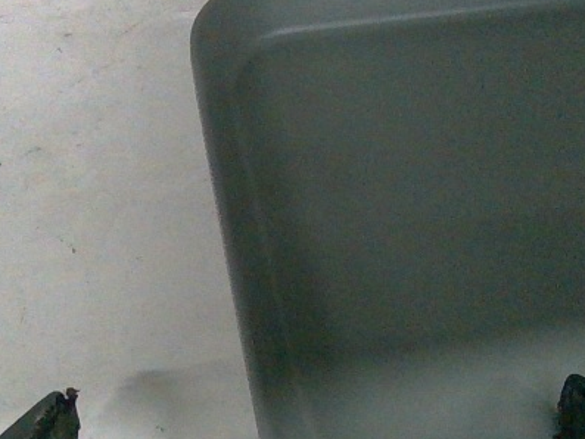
Input: how much deeper in the frame is the tray seen at (485, 201) than the surface at (221, 355)
Use a full sentence.
Output: Relative to the camera, the tray seen at (485, 201) is deeper than the surface at (221, 355) by 2.8 centimetres.
Input: how much deeper in the frame is the surface at (19, 34) than the surface at (65, 258)
Use a full sentence.
Output: Relative to the camera, the surface at (19, 34) is deeper than the surface at (65, 258) by 5.4 centimetres.
Input: how much deeper in the frame is the surface at (428, 55) than the surface at (86, 220)
Use a full sentence.
Output: Relative to the camera, the surface at (428, 55) is deeper than the surface at (86, 220) by 4.0 centimetres.
Input: how much deeper in the frame is the surface at (386, 21) than the surface at (279, 220)
Use a full sentence.
Output: Relative to the camera, the surface at (386, 21) is deeper than the surface at (279, 220) by 4.9 centimetres.
Input: What is the true 3D distance from the surface at (65, 258) to the tray seen at (485, 201)? Use a full sentence.
Output: The tray seen at (485, 201) lies at a distance from the surface at (65, 258) of about 9.5 centimetres.
Input: Next, the distance between the surface at (428, 55) and the surface at (386, 21). Use a full sentence.
Output: The distance from the surface at (428, 55) to the surface at (386, 21) is 1.7 centimetres.
Input: Report the point-to-point distance between the surface at (221, 355) and the surface at (19, 34). Use a full sentence.
Output: Taking depth into account, the surface at (221, 355) and the surface at (19, 34) are 12.6 centimetres apart.
Input: Using depth, how far is the surface at (279, 220) from the surface at (86, 220)? Use a full sentence.
Output: From the surface at (279, 220) to the surface at (86, 220) it is 4.4 centimetres.
